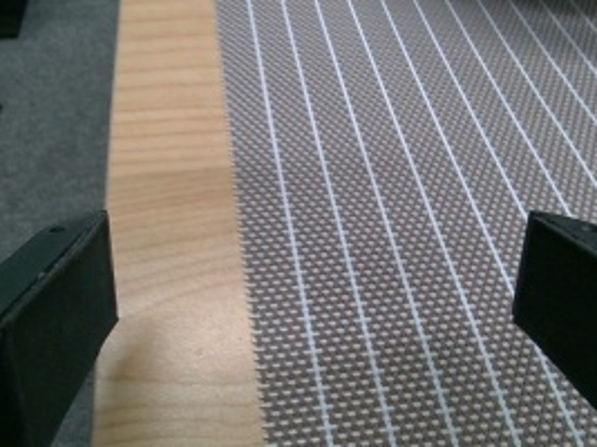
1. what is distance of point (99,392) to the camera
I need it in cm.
That's 10.1 centimeters.
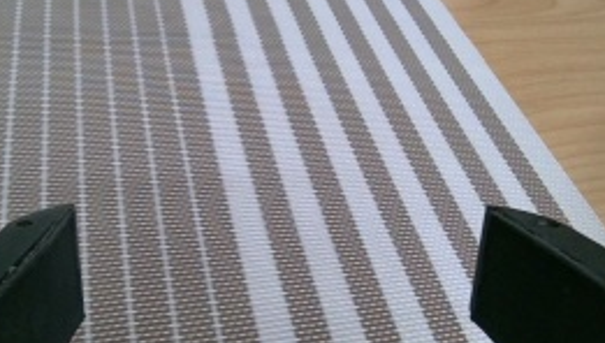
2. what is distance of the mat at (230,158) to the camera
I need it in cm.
That's 19.2 centimeters.
